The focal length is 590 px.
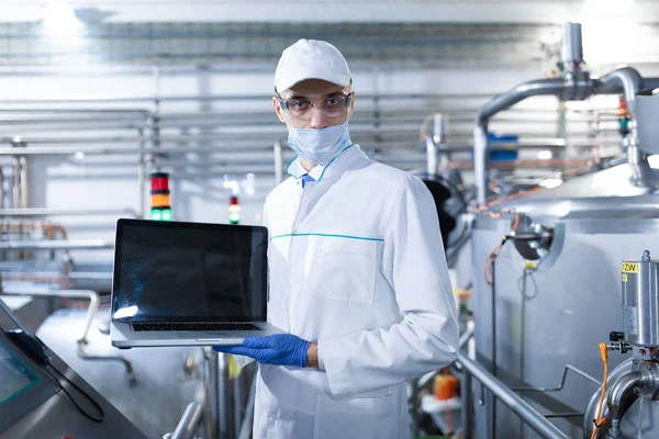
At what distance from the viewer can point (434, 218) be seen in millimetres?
1006

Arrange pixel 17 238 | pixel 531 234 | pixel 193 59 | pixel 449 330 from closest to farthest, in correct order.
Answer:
pixel 449 330, pixel 531 234, pixel 17 238, pixel 193 59

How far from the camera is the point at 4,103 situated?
1589 mm

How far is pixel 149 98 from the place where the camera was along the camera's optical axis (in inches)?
144

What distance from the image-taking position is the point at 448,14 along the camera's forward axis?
4008 millimetres

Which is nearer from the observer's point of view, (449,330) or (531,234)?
(449,330)

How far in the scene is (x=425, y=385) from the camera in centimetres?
338

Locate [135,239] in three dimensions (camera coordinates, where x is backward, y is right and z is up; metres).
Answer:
(-1.06, -0.35, -0.04)

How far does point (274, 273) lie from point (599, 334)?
0.84 metres

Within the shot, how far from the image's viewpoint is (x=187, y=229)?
112 cm

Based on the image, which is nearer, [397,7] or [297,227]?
[297,227]

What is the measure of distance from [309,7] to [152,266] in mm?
3153

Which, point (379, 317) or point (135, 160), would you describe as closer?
point (379, 317)

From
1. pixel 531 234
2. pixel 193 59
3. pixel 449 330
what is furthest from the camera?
pixel 193 59

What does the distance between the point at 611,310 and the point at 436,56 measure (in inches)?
125

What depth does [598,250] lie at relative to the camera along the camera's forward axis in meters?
1.42

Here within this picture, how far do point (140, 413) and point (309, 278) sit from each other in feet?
3.92

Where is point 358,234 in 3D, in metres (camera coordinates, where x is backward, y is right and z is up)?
(-1.03, 0.05, -0.03)

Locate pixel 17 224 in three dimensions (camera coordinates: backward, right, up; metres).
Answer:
(-3.09, -1.65, -0.03)

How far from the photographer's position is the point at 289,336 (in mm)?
971

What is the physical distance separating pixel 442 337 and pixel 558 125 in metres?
3.96

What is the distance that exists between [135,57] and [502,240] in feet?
8.80

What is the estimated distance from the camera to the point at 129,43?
137 inches
